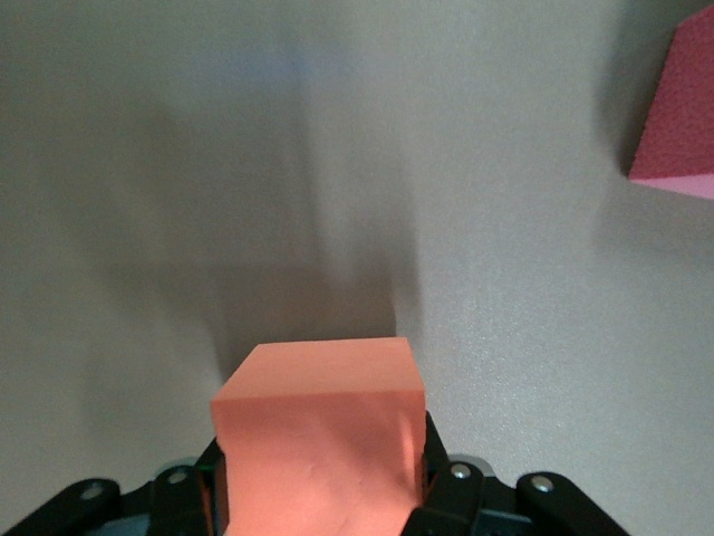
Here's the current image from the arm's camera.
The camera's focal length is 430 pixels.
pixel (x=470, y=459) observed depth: 4 inches.
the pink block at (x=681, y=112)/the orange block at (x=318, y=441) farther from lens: The pink block.
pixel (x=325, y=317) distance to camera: 7 inches.
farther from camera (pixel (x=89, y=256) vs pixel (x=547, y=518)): Pixel (x=89, y=256).
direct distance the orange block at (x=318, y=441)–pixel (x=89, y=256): 5 inches.
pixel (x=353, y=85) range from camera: 7 inches.
